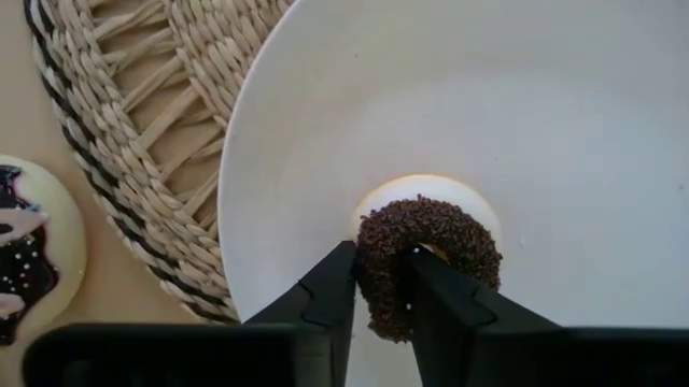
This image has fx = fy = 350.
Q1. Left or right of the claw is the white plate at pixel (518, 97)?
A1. right

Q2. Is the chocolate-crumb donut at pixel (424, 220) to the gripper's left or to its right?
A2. right

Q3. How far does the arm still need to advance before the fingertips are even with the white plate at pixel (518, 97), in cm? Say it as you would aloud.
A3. three centimetres

